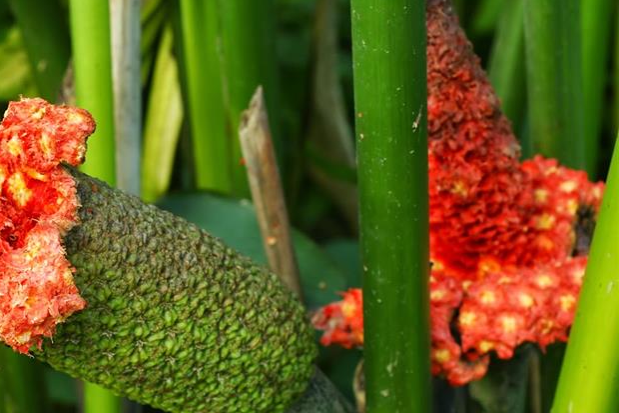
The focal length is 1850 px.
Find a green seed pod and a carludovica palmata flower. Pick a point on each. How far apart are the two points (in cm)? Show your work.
Green seed pod: at (179, 316), depth ≈ 57.3 cm
Carludovica palmata flower: at (36, 263), depth ≈ 54.1 cm
Offset across the image ≈ 4.6 cm
Depth offset = 57.3 - 54.1 = 3.2 cm
Distance = √(offset across the image² + depth offset²) = √(4.6² + 3.2²) = 5.6 cm
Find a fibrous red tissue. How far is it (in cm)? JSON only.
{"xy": [485, 224], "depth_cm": 66.0}
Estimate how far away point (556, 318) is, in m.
0.649
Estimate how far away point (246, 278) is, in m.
0.591
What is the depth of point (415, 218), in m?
0.598
